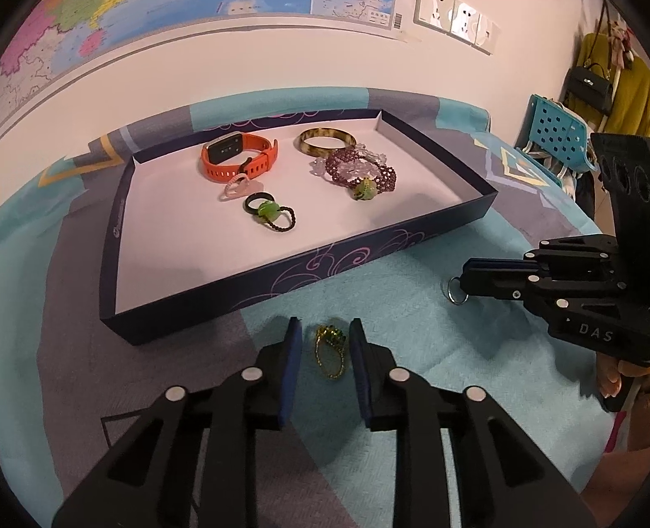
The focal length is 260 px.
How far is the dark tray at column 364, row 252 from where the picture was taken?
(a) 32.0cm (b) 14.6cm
(b) 14.6cm
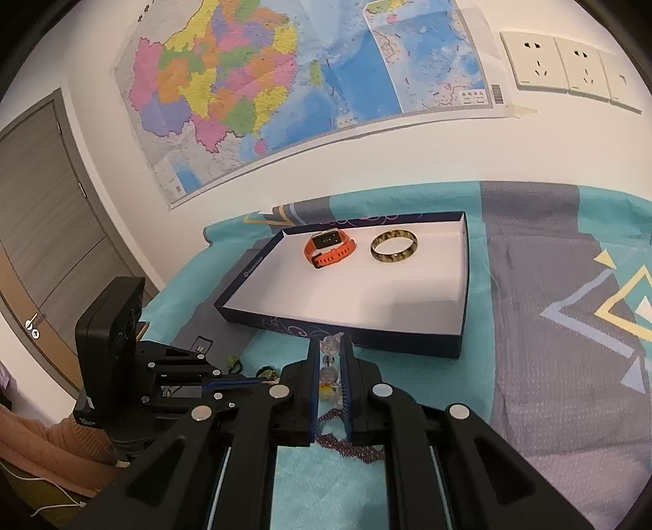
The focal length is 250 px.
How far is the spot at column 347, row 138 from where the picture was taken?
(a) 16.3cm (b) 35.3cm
(b) 35.3cm
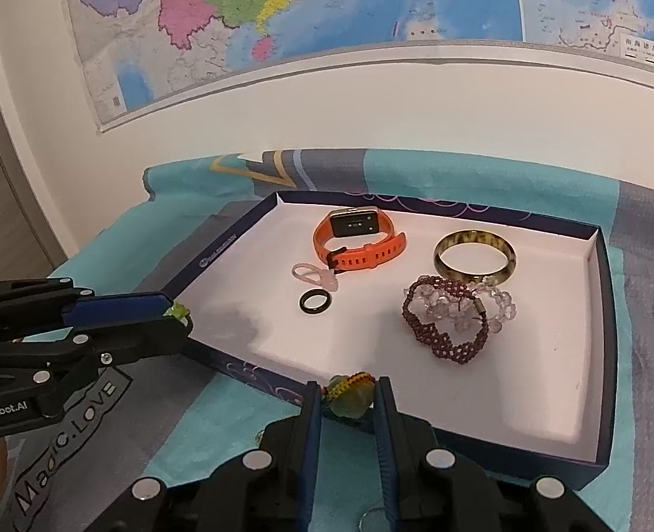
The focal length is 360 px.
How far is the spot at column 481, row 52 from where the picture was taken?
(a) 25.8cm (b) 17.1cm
(a) 25.8cm
